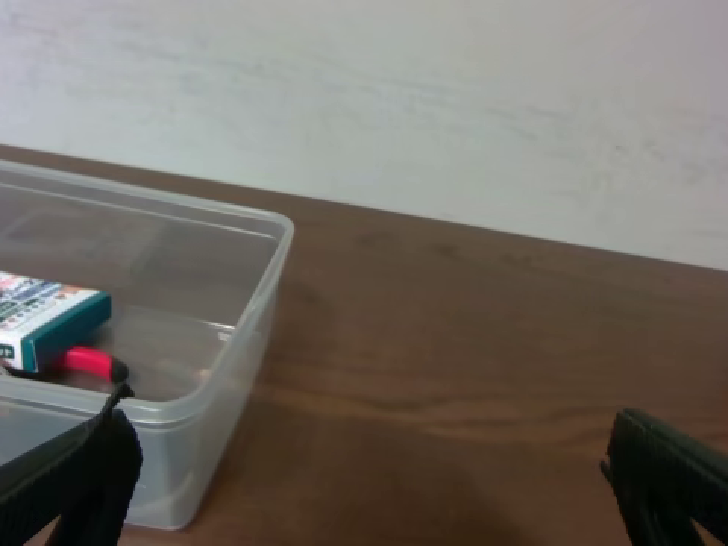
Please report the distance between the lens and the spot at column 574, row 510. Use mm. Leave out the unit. 287
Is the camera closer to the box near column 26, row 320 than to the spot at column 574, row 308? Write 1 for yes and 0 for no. 1
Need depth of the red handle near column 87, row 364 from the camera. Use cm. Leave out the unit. 31.0
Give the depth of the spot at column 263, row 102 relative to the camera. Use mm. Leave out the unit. 562
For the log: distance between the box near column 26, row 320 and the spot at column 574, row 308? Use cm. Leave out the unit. 45.5
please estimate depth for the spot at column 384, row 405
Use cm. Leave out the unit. 33.6
